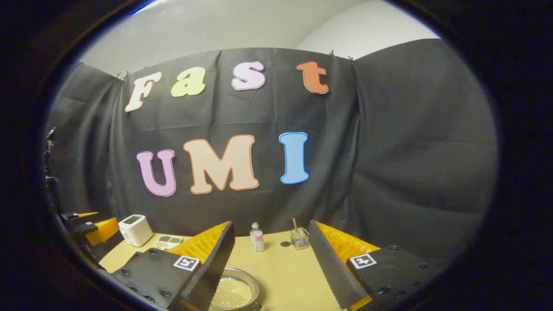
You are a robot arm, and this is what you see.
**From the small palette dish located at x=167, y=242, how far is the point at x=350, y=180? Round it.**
about 123 cm

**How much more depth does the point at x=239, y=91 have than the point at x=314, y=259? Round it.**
about 25 cm

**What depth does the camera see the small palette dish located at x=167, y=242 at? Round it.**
about 58 cm

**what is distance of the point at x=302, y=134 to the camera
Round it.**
about 85 cm

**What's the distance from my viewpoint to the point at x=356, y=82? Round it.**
about 91 cm

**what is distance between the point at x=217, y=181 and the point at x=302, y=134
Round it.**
about 55 cm

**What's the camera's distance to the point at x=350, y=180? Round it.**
about 90 cm

